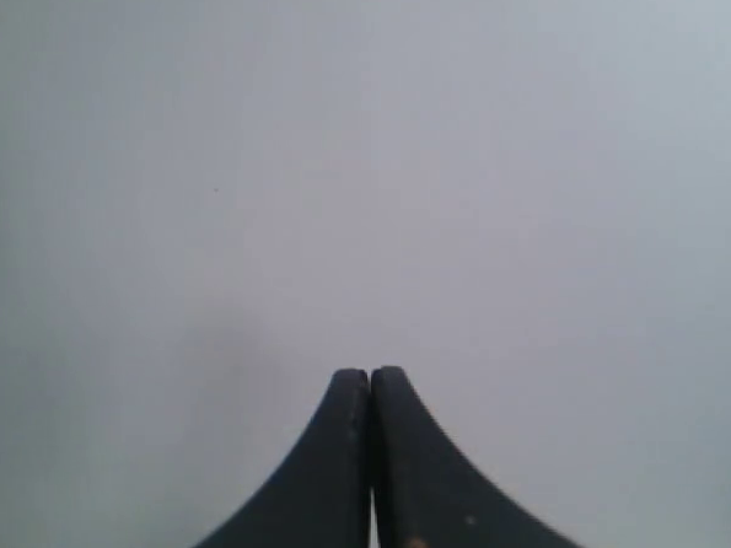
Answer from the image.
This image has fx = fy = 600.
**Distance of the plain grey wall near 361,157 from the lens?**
Its depth is about 27.9 inches.

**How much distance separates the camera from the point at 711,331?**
Looks like 27.9 inches.

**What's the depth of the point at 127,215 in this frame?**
About 28.5 inches from the camera.

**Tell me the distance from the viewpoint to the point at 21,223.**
That's 28.6 inches.

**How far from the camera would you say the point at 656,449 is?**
Maybe 28.3 inches.

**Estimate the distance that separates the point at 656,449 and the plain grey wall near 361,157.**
That's roughly 18.9 inches.

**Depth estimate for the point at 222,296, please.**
About 28.6 inches from the camera.

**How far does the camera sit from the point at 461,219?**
It's 28.0 inches away.

